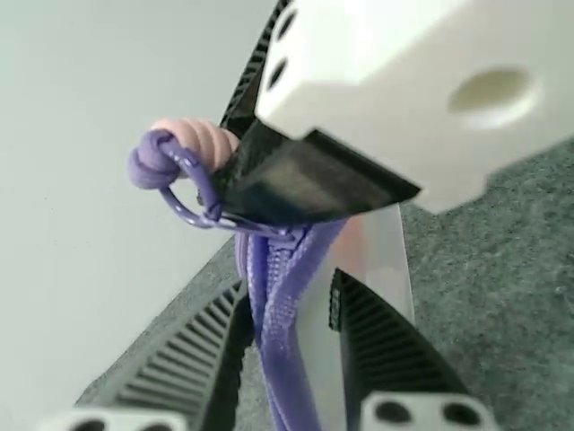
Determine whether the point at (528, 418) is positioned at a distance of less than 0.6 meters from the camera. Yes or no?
Yes.

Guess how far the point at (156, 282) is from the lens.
50.2 centimeters.

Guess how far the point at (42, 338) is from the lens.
44.5 centimeters.

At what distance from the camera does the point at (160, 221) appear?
48.8 centimeters.

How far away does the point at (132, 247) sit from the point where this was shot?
47.7 centimeters.

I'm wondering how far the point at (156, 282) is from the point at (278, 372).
42.6 centimeters.

